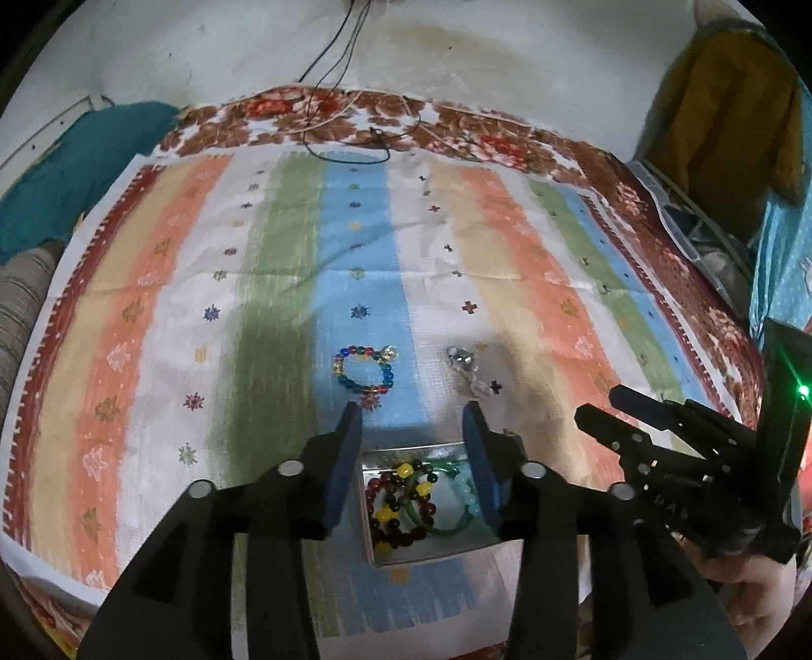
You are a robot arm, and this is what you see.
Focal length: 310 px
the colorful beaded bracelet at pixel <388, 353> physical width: 0.064 m
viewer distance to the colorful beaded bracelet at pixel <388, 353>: 0.346 m
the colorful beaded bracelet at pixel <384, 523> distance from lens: 0.230 m
